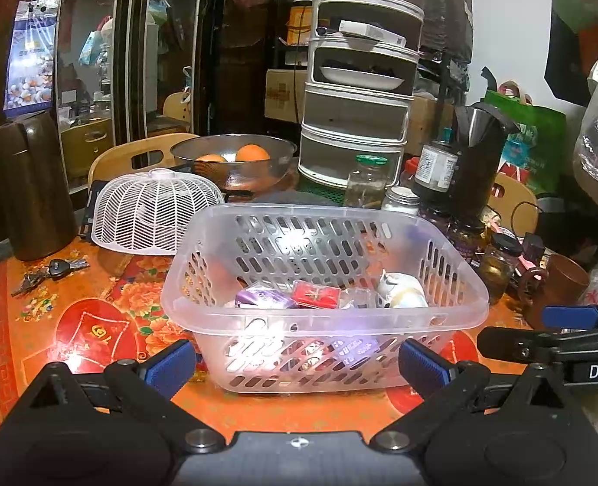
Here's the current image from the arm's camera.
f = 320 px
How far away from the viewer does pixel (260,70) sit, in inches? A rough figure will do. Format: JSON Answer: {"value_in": 51}
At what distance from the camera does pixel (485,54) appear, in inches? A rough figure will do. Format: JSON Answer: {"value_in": 39}
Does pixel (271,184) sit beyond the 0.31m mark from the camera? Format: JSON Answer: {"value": true}
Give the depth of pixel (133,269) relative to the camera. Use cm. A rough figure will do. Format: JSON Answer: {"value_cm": 46}
